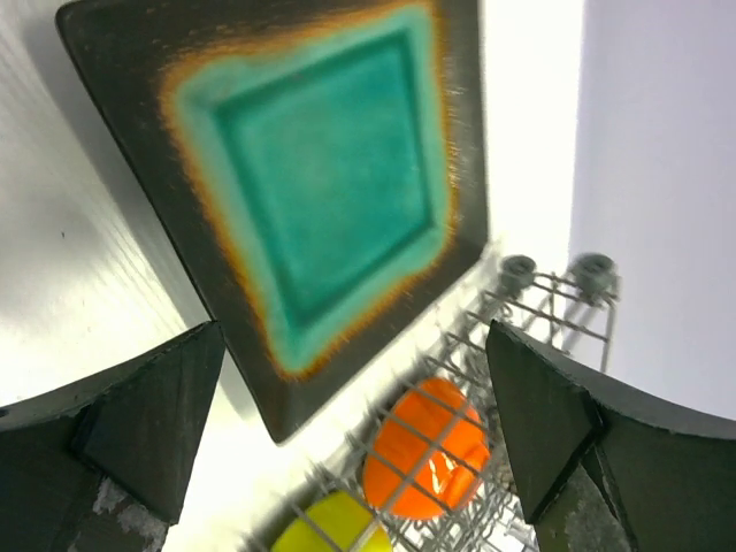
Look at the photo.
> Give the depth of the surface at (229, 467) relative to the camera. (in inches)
9.7
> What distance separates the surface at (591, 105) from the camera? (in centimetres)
45.5
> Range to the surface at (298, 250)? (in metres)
0.220
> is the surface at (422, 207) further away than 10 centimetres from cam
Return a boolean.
True
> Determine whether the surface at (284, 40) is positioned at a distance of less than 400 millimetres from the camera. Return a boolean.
True
